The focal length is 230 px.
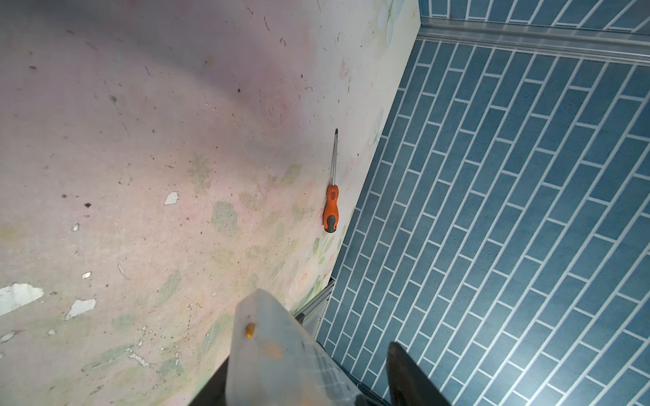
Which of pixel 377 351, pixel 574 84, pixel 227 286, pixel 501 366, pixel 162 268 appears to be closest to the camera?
pixel 162 268

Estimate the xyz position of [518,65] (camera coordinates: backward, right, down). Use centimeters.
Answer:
(-52.4, 46.4, -33.6)

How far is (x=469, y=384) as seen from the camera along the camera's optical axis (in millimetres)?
635

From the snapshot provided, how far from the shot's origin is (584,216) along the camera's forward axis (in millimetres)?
495

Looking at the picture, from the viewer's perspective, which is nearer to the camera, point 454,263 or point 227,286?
point 227,286

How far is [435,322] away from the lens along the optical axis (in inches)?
26.00

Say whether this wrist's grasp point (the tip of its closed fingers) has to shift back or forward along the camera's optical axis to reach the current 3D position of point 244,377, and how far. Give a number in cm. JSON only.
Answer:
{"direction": "back", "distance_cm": 1.9}

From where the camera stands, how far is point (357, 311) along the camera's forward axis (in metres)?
0.78

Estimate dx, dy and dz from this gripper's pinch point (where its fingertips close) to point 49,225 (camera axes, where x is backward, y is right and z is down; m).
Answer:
(-0.040, -0.157, -0.050)

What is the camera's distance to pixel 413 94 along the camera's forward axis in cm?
63.3

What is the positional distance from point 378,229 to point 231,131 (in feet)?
1.91

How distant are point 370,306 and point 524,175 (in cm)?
52.6

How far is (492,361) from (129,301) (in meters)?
0.80

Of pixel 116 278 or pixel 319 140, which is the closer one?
pixel 116 278

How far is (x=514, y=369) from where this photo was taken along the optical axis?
582 millimetres

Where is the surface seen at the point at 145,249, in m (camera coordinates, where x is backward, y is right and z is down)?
(-0.188, -0.141, 0.021)

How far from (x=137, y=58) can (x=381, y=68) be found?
0.44 meters

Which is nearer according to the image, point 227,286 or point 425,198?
point 227,286

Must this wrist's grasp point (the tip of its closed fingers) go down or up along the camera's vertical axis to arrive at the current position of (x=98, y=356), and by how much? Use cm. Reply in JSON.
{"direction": "down", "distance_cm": 5.4}

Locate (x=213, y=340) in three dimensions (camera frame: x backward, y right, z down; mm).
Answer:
(-319, -144, 154)

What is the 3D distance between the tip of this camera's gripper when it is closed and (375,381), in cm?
84.1

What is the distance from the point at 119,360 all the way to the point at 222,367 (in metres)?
0.20

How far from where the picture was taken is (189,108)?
0.577ft

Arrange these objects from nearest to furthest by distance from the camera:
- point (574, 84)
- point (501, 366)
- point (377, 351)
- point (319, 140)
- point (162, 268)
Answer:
1. point (162, 268)
2. point (319, 140)
3. point (574, 84)
4. point (501, 366)
5. point (377, 351)

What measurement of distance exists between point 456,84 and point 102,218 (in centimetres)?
73.9

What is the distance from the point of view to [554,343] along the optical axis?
1.771ft

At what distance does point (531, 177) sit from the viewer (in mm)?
530
